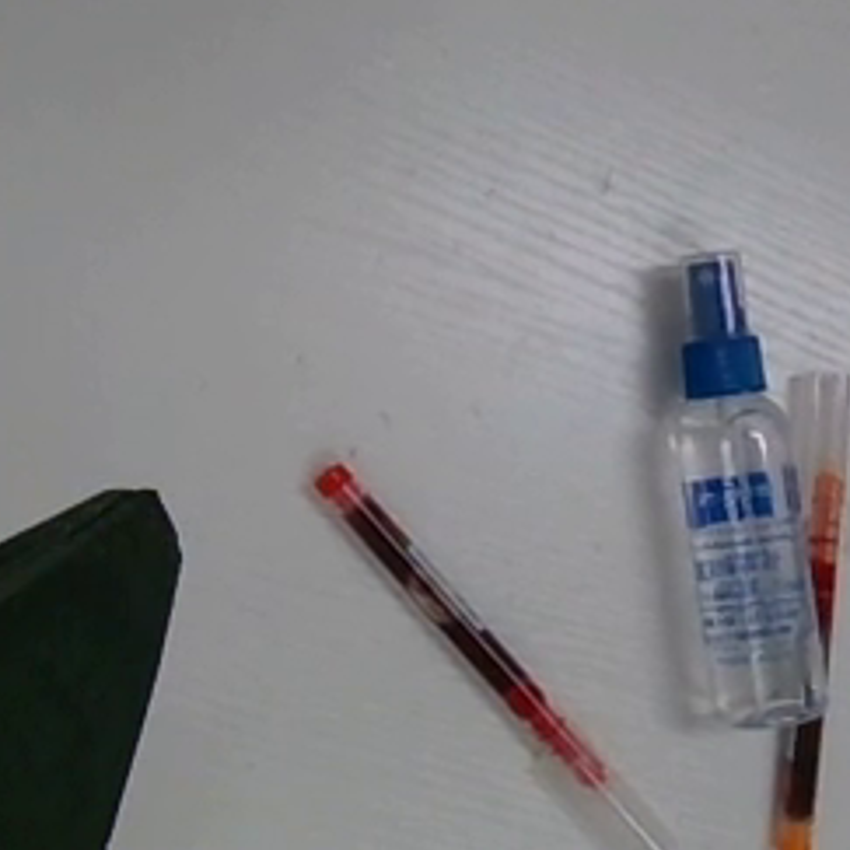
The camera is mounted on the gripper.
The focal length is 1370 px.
If the box drawn around the thin red pen at x=589, y=785 is expanded until it covers the blue cap at x=718, y=351 too, which vertical edge of the box stays where it was, the left or right one?
A: right
B: left
B
If you crop this photo from the top edge downward, is the thin red pen at x=589, y=785 the last of the two to be cut away, compared with the bottle at x=729, y=435?
A: yes
B: no
A
If you average the pixel positions of the bottle at x=729, y=435 and the thin red pen at x=589, y=785, is the result to the left or right of the thin red pen at x=589, y=785?
A: left
B: right
B
With y measured upward from the image's bottom edge, which of the bottle at x=729, y=435 or the thin red pen at x=589, y=785 comes first when sorting by y ascending?
A: the bottle
B: the thin red pen
B
